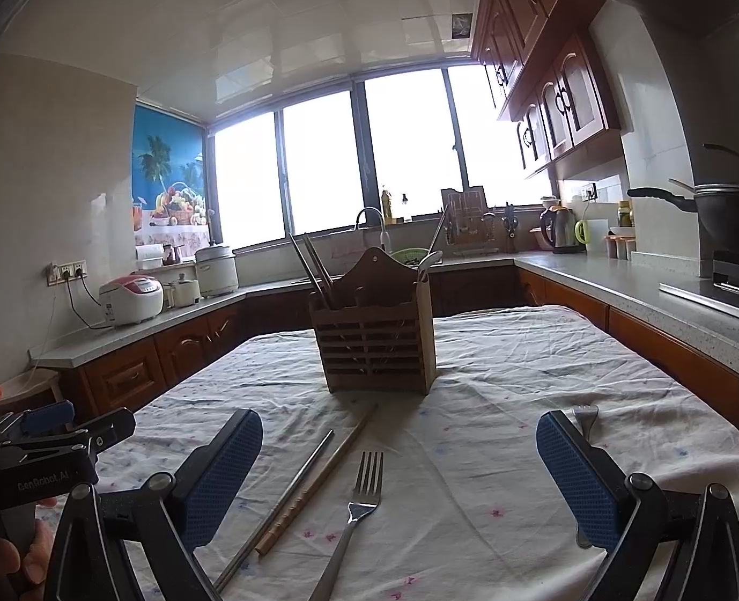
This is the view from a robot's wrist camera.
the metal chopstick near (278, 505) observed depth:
22 cm
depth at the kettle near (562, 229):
140 cm
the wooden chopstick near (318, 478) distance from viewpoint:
25 cm
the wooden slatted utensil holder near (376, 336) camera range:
41 cm
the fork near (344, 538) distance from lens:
18 cm
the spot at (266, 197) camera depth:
245 cm
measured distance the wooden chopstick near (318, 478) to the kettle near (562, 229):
160 cm
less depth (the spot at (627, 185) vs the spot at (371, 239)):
the spot at (627, 185)
